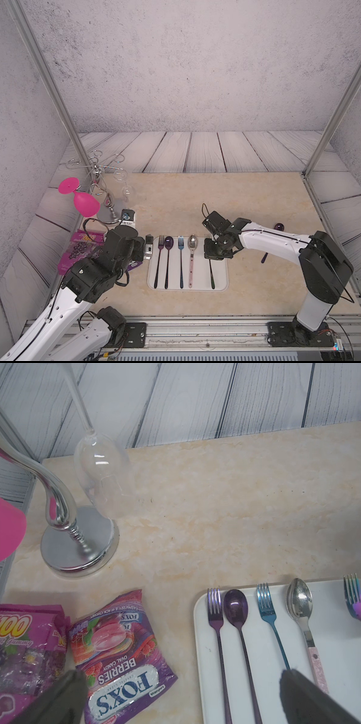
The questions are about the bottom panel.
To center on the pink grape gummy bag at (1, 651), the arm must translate left.
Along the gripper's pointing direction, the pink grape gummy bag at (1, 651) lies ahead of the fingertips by 12.4 centimeters.
